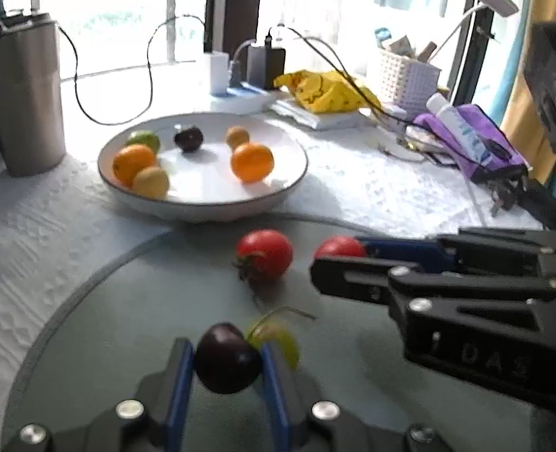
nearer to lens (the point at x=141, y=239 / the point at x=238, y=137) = point at x=141, y=239
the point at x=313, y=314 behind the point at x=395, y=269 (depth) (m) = 0.06
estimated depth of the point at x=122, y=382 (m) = 0.13
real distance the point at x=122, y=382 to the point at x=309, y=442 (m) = 0.10
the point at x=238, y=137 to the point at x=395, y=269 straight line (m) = 0.23
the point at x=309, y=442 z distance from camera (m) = 0.07
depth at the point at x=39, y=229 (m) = 0.20
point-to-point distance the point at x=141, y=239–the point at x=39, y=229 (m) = 0.09
